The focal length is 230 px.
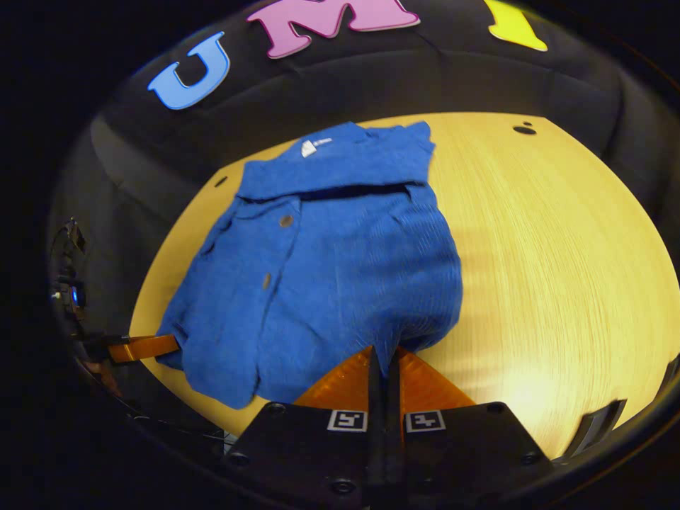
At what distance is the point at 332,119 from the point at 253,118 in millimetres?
247

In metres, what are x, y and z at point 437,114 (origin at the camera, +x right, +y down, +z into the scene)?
(0.231, -0.419, 0.442)

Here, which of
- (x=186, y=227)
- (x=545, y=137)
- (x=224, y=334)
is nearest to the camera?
(x=224, y=334)

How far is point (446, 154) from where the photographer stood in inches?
12.38

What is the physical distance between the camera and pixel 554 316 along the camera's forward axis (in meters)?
0.12

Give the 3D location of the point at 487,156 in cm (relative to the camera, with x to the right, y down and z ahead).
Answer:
(23.1, -18.7, 28.0)

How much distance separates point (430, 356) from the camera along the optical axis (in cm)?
15.7

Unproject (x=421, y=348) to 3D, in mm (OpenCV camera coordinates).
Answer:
(59, 80, 148)

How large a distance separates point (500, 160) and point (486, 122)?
8.55 inches

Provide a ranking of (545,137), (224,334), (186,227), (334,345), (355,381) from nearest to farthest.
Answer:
(355,381), (334,345), (224,334), (545,137), (186,227)

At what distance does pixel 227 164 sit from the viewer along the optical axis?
73.2cm

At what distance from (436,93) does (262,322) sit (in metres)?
0.64

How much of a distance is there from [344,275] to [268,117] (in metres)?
0.62

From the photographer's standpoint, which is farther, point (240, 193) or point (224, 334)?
point (240, 193)

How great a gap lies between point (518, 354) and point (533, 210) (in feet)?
0.63

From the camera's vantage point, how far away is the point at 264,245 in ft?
0.94

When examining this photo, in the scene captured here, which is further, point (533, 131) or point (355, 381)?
point (533, 131)

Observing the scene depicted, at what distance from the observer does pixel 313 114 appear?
1.702 feet

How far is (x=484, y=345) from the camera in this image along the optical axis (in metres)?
0.14

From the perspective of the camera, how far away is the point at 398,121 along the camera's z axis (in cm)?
46.8

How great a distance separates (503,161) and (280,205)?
0.36 meters

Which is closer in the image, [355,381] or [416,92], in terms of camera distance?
[355,381]

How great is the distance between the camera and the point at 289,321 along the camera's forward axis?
20.3 centimetres
